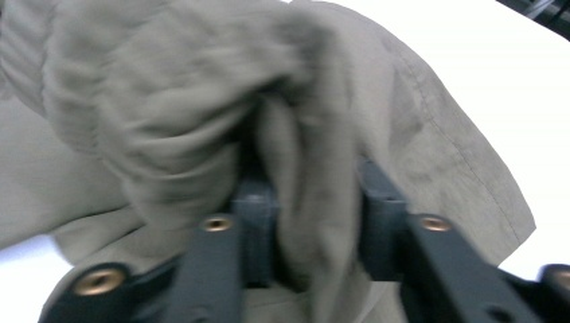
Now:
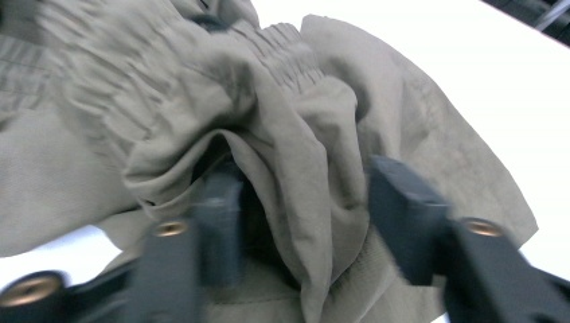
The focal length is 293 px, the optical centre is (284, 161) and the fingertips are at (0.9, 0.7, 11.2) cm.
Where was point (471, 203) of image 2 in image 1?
[466, 202]
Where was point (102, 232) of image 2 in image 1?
[52, 241]
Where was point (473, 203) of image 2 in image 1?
[469, 202]
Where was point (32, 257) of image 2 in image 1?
out of view
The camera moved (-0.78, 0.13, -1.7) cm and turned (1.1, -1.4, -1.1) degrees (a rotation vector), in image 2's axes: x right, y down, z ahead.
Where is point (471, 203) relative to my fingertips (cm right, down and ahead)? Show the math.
Match in image 1: (466, 202)
Lens distortion: small
Without the rotation = (466, 202) rotated by (-1.1, 1.4, 1.1) degrees = (476, 212)
Disparity in y = 212 - 203 = 9 px, too small to triangulate
Estimated depth: about 19.1 cm
Right of the camera = (x - centre x) * depth / focal length = (471 - 284) * 19.1 / 293 = 12.2 cm
Down from the camera = (y - centre y) * depth / focal length = (203 - 161) * 19.1 / 293 = 2.7 cm
Offset = (right, down, depth) - fingertips = (12.2, 2.7, 19.1) - (0.9, 0.7, 11.2) = (11.3, 2.0, 7.9) cm
Would the fingertips close on that exact spot? no
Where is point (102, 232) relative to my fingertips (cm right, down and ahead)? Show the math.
Match in image 1: (52, 241)
Lens distortion: small
Without the rotation = (52, 241) rotated by (-1.1, 1.4, 1.1) degrees = (61, 241)
Disparity in x = 61 - 102 = -41 px
Pixels from centre = 61 - 284 = -223 px
Depth = (focal length * move right - pixels from centre * move ahead) / disparity = (293 * (-0.78) - (-223) * (-1.7)) / (-41) = (-228.54 - 379.1) / (-41) = -607.64 / (-41) = 14.8 cm
Right of the camera = (x - centre x) * depth / focal length = (102 - 284) * 14.8 / 293 = -9.2 cm
Down from the camera = (y - centre y) * depth / focal length = (232 - 161) * 14.8 / 293 = 3.6 cm
Offset = (right, down, depth) - fingertips = (-9.2, 3.6, 14.8) - (0.9, 0.7, 11.2) = (-10.1, 2.9, 3.6) cm
Would the fingertips close on that exact spot? no
